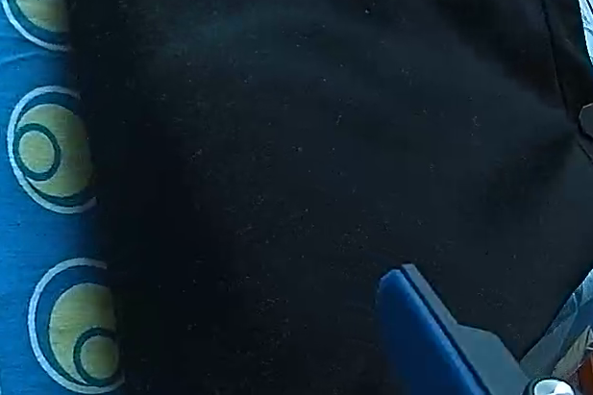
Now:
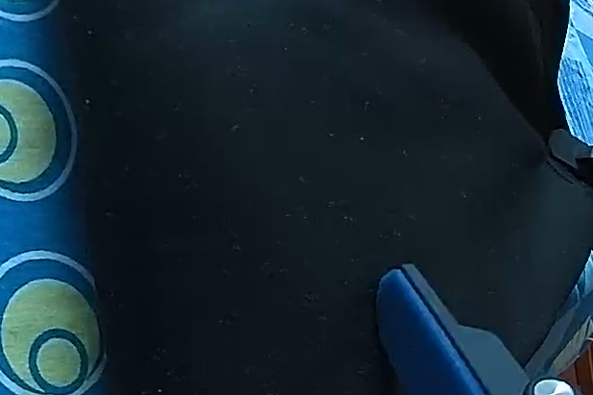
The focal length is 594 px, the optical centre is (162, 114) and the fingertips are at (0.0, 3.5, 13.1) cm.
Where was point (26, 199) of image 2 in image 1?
[70, 212]
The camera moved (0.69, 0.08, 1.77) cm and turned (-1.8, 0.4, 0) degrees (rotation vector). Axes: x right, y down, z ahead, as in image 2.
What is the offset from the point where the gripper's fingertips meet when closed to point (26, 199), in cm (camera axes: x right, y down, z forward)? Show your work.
In image 1: (70, 212)
Lens distortion: small
With the camera's turn undone = (70, 212) rotated by (1.8, -0.4, 0) degrees = (66, 193)
Shift in x = 66 - 26 = 40 px
Pixels from centre = 66 - 162 = -96 px
Depth = (focal length * move right - pixels from centre * move ahead) / shift = (594 * 0.69 - (-96) * 1.77) / 40 = (409.86 - (-169.92)) / 40 = 579.78 / 40 = 14.5 cm
Right of the camera = (x - centre x) * depth / focal length = (26 - 162) * 14.5 / 594 = -3.3 cm
Down from the camera = (y - centre y) * depth / focal length = (199 - 114) * 14.5 / 594 = 2.1 cm
From the fingertips = (right, down, depth) - fingertips = (-3.3, 2.1, 14.5) - (0.0, 3.5, 13.1) = (-3.3, -1.4, 1.4) cm
Would the fingertips close on that exact spot? no
